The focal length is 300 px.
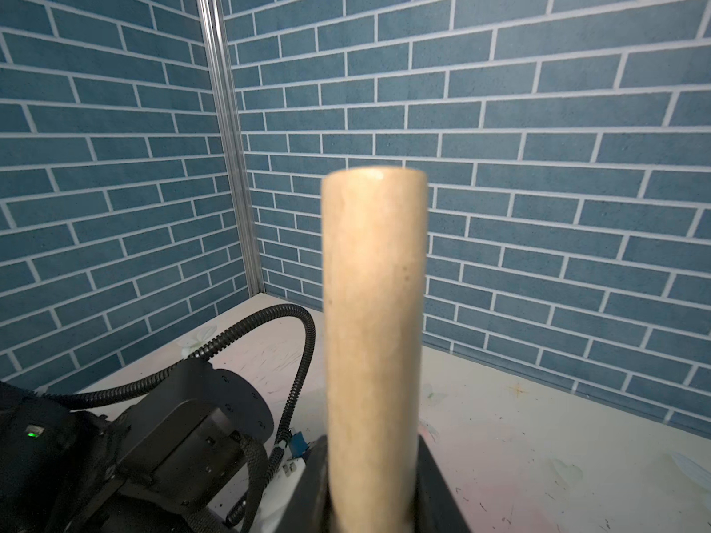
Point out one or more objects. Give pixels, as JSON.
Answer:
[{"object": "pale handle", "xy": [373, 300]}]

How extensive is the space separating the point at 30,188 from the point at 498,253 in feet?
2.486

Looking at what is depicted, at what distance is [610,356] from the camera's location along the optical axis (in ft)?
1.539

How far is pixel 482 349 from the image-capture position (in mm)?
581

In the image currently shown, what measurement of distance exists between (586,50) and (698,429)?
21.39 inches

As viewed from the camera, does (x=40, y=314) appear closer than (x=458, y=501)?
No

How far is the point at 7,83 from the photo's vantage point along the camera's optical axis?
0.450 metres

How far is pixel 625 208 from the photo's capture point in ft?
1.342

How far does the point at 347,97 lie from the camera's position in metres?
0.571

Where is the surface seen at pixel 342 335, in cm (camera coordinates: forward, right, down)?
(6.1, -0.3, 1.3)

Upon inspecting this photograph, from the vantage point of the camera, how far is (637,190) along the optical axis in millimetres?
397

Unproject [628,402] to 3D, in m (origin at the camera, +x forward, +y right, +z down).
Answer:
(0.474, 0.450, 0.209)

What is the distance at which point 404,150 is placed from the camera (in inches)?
21.44

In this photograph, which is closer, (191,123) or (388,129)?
(388,129)

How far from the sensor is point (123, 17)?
0.549 metres

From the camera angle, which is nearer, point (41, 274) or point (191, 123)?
point (41, 274)

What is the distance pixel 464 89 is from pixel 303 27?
328mm

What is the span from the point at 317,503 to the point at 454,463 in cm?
40.0
